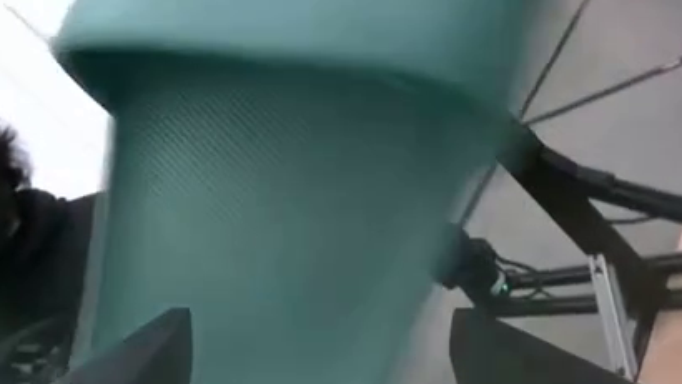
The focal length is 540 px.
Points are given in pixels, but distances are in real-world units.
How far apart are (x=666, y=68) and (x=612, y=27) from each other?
859 mm

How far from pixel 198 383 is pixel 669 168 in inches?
100.85

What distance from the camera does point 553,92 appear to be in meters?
3.602

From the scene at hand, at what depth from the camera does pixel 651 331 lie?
67.0 cm

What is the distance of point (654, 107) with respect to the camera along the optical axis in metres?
2.707

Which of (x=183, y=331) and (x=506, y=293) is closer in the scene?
(x=183, y=331)

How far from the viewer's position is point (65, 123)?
10.989ft

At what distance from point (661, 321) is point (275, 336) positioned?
0.666 meters

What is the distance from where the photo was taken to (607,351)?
68.1cm

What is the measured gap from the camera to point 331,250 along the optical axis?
14.4 centimetres

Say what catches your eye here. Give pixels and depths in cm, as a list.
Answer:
- slide (300, 180): 14.3 cm

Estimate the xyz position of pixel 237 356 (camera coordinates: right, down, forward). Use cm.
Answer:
(-2.9, 4.5, 14.3)

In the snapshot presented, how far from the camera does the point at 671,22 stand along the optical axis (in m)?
3.114

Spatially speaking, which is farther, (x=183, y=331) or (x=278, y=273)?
(x=278, y=273)

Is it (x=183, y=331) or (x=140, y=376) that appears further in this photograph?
(x=183, y=331)

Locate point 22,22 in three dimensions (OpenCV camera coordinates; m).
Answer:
(-2.055, -1.100, 3.326)

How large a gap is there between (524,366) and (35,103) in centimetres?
383.9

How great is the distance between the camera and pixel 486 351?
0.305ft
